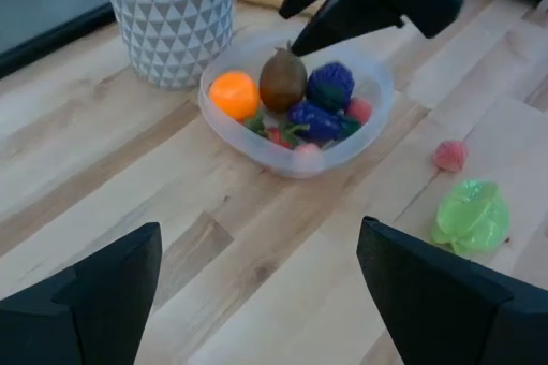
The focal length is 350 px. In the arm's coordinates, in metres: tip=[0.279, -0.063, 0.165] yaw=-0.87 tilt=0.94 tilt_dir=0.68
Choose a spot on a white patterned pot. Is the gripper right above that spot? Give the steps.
White patterned pot: pixel (173, 11)
Going straight down, the gripper lands at: (233, 336)
Gap right in the picture ~ -0.058 m
Gap up in the picture ~ 0.270 m
Picture right, in the arm's axes = (cos(yaw), sin(yaw)) = (cos(-0.87), sin(-0.87)) = (0.645, -0.764)
Picture up, in the arm's axes = (-sin(yaw), cos(yaw)) = (0.764, 0.645)
Move = gap right * picture right + gap up * picture up = -0.058 * (0.645, -0.764) + 0.270 * (0.764, 0.645) = (0.169, 0.218) m
New position = tip + move = (0.279, -0.063) + (0.169, 0.218) = (0.448, 0.155) m
Distance to move = sqrt(0.169**2 + 0.218**2) = 0.276 m
Lined up (within 0.02 m)? 0.276 >= 0.02, so no
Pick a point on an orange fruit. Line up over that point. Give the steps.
Orange fruit: pixel (233, 92)
Going straight down, the gripper lands at: (233, 336)
Gap right in the picture ~ 0.000 m
Gap up in the picture ~ 0.207 m
Picture right, in the arm's axes = (cos(yaw), sin(yaw)) = (cos(-0.87), sin(-0.87)) = (0.645, -0.764)
Picture up, in the arm's axes = (-sin(yaw), cos(yaw)) = (0.764, 0.645)
Move = gap right * picture right + gap up * picture up = 0.000 * (0.645, -0.764) + 0.207 * (0.764, 0.645) = (0.158, 0.134) m
New position = tip + move = (0.279, -0.063) + (0.158, 0.134) = (0.437, 0.071) m
Distance to move = sqrt(0.158**2 + 0.134**2) = 0.207 m
Lined up before the move (within 0.02 m)? 0.207 >= 0.02, so no
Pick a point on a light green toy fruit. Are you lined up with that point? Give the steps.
Light green toy fruit: pixel (471, 227)
Going straight down, the gripper lands at: (233, 336)
Gap right in the picture ~ 0.182 m
Gap up in the picture ~ 0.069 m
Picture right, in the arm's axes = (cos(yaw), sin(yaw)) = (cos(-0.87), sin(-0.87)) = (0.645, -0.764)
Picture up, in the arm's axes = (-sin(yaw), cos(yaw)) = (0.764, 0.645)
Move = gap right * picture right + gap up * picture up = 0.182 * (0.645, -0.764) + 0.069 * (0.764, 0.645) = (0.170, -0.095) m
New position = tip + move = (0.279, -0.063) + (0.170, -0.095) = (0.449, -0.158) m
Distance to move = sqrt(0.170**2 + (-0.095)**2) = 0.195 m
Lined up (within 0.02 m)? 0.195 >= 0.02, so no
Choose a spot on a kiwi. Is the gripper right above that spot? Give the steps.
Kiwi: pixel (284, 73)
Going straight down, the gripper lands at: (233, 336)
Gap right in the picture ~ 0.053 m
Gap up in the picture ~ 0.233 m
Picture right, in the arm's axes = (cos(yaw), sin(yaw)) = (cos(-0.87), sin(-0.87)) = (0.645, -0.764)
Picture up, in the arm's axes = (-sin(yaw), cos(yaw)) = (0.764, 0.645)
Move = gap right * picture right + gap up * picture up = 0.053 * (0.645, -0.764) + 0.233 * (0.764, 0.645) = (0.212, 0.110) m
New position = tip + move = (0.279, -0.063) + (0.212, 0.110) = (0.491, 0.047) m
Distance to move = sqrt(0.212**2 + 0.110**2) = 0.239 m
Lined up (within 0.02 m)? 0.239 >= 0.02, so no
